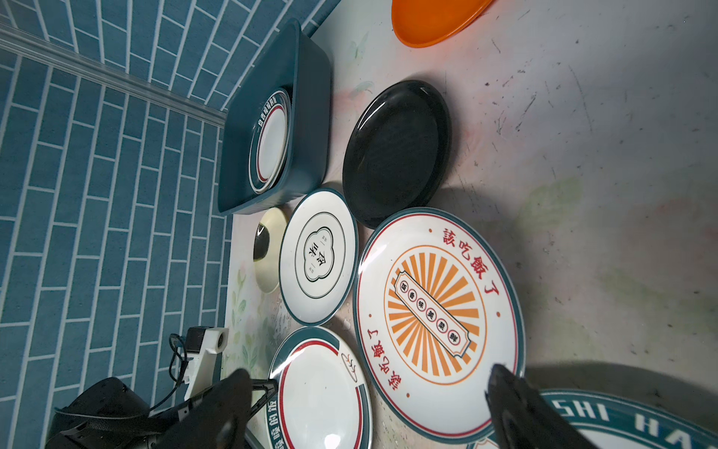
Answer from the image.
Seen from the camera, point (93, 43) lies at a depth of 0.541 m.
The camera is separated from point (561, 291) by 0.172 m.
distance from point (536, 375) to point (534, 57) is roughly 0.225 m
